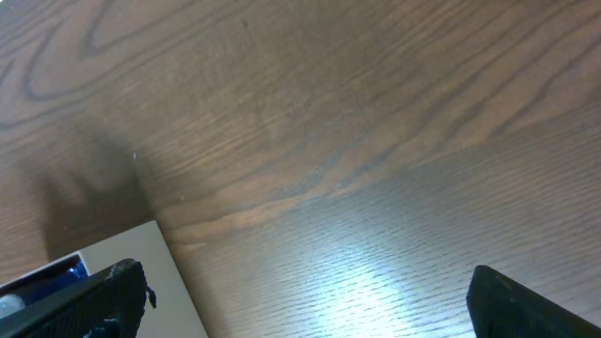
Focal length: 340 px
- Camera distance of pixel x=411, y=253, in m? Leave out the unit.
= 0.291
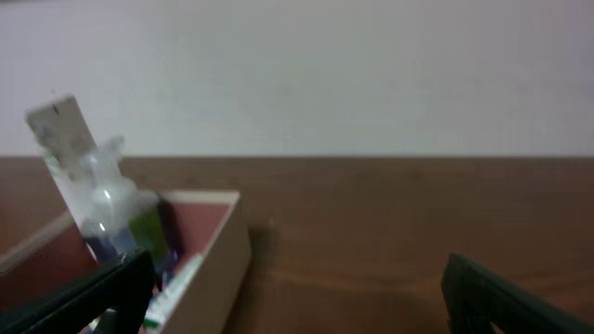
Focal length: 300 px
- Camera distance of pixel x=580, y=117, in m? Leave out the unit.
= 0.518
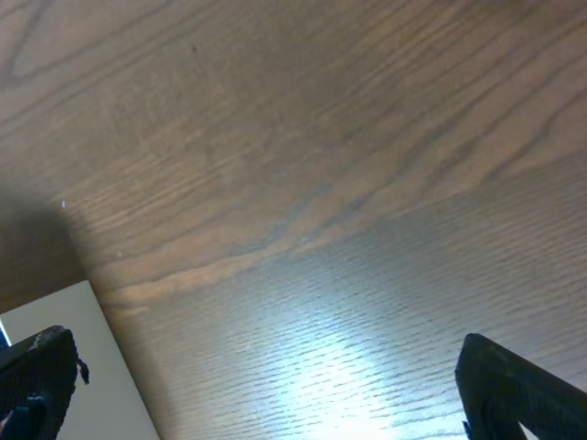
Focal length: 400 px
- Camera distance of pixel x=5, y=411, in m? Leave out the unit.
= 0.068
